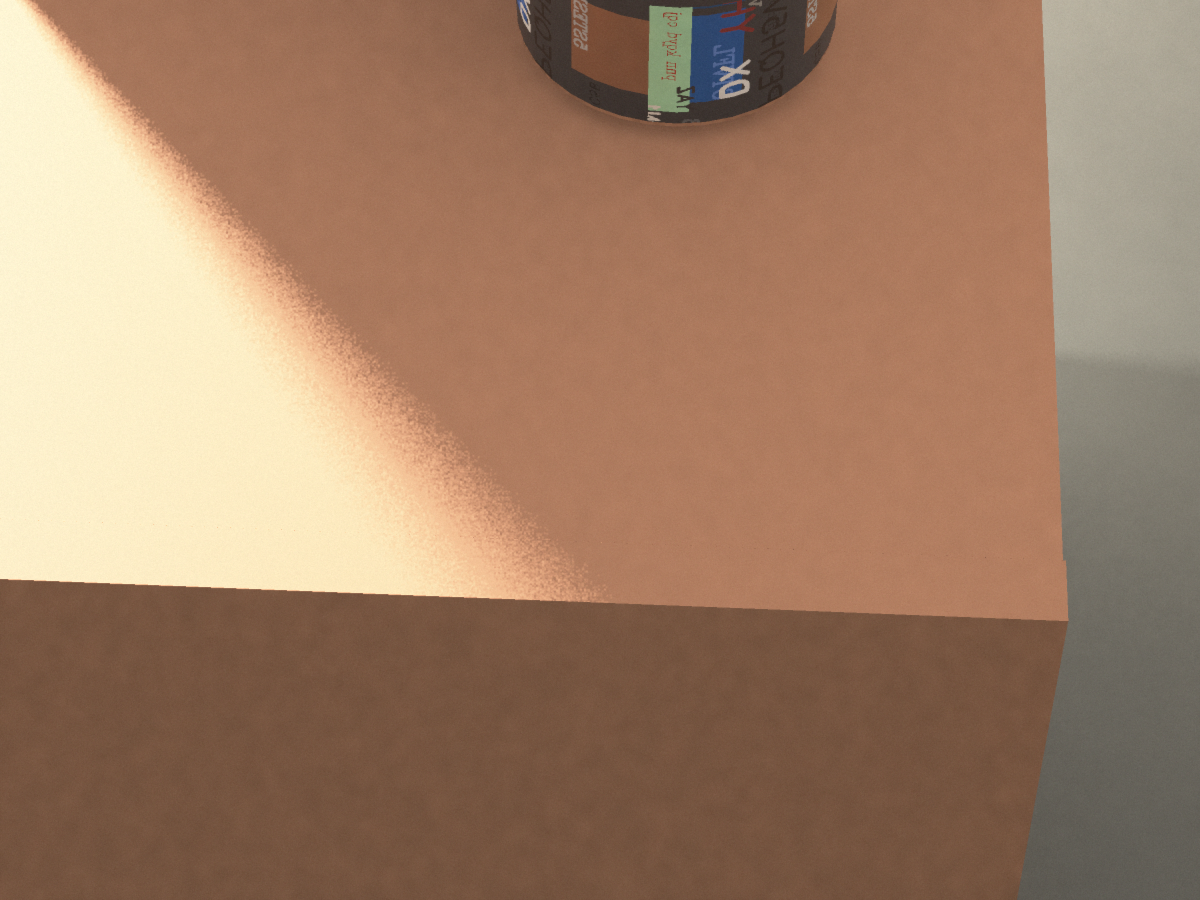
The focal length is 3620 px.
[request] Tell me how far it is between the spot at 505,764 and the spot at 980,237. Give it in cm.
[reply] It comes to 14.0 centimetres.
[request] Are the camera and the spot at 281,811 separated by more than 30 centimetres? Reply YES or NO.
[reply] YES
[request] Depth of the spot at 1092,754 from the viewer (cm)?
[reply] The camera is 120.4 centimetres from the spot at 1092,754.
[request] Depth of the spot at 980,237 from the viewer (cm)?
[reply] It's 71.5 centimetres away.
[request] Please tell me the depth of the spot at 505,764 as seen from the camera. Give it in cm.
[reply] It's roughly 70.7 centimetres from the lens.
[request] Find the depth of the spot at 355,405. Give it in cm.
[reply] About 68.9 centimetres.
